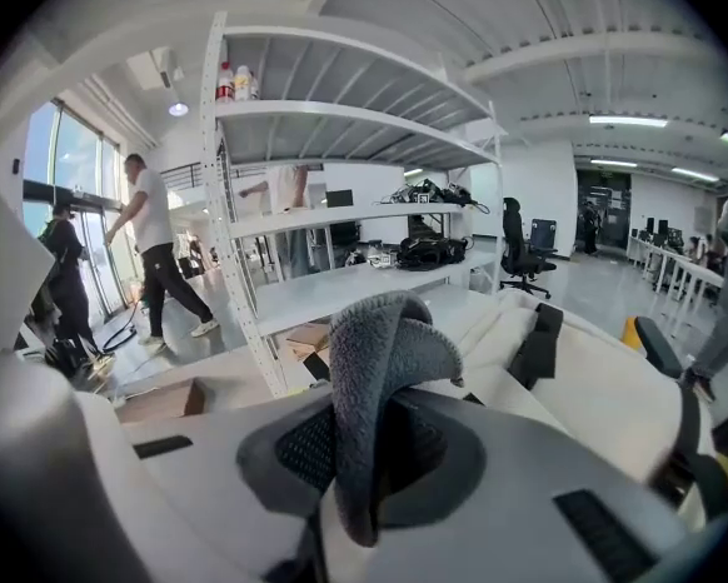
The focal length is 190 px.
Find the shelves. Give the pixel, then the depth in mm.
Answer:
(330,126), 711 mm

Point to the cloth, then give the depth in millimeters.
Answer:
(375, 343), 78 millimeters

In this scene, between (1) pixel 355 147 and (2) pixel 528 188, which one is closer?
(1) pixel 355 147

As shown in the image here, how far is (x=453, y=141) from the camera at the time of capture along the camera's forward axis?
90.2cm

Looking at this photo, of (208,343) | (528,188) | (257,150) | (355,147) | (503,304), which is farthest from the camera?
(528,188)

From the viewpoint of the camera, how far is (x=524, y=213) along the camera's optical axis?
141.38 inches

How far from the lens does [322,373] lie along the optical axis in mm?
249

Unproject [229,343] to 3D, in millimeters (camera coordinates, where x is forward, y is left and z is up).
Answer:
(1234, 1019, -392)

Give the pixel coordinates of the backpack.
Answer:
[593,394]

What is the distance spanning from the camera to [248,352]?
1.208 metres

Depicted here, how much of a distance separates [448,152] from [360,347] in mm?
1540

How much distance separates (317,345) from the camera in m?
1.117

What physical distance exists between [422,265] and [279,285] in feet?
3.006

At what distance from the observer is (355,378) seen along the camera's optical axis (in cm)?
7.4

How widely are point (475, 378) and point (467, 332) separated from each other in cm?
6.7

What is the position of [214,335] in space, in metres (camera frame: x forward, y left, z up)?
(1.358, 1.284, -0.379)

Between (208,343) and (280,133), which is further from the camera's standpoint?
(208,343)

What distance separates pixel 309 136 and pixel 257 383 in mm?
1583

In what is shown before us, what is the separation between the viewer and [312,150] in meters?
0.979

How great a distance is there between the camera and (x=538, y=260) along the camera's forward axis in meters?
1.590
